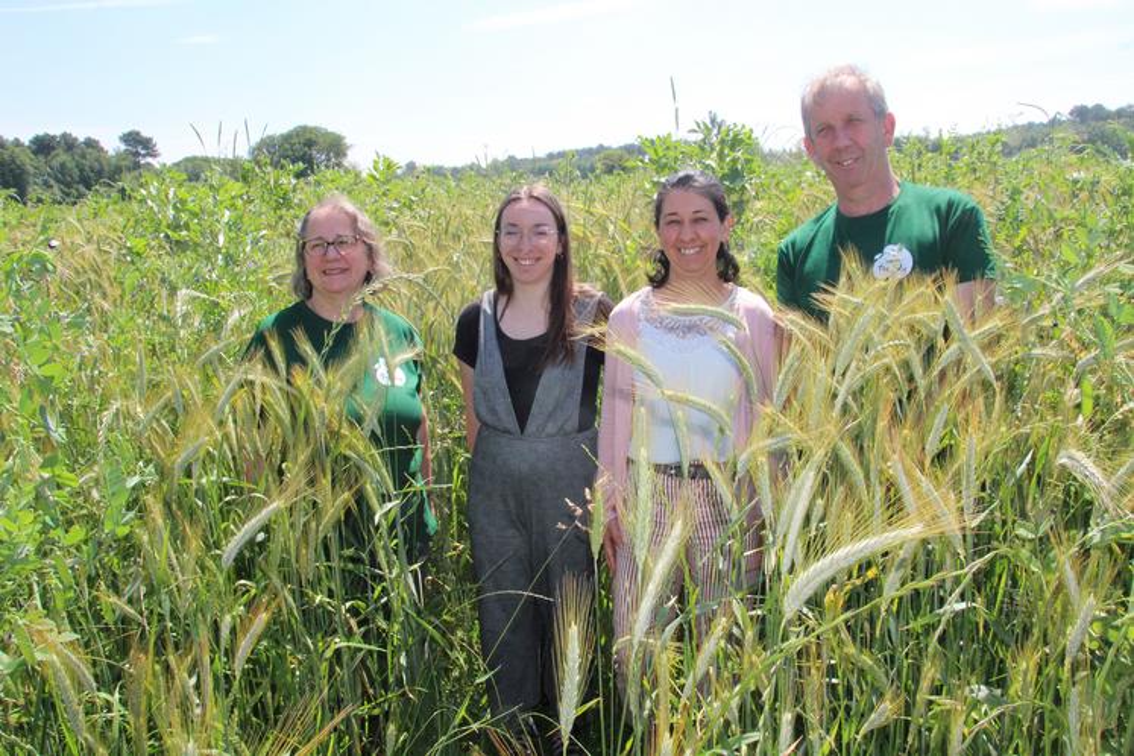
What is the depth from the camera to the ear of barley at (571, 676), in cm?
124.5
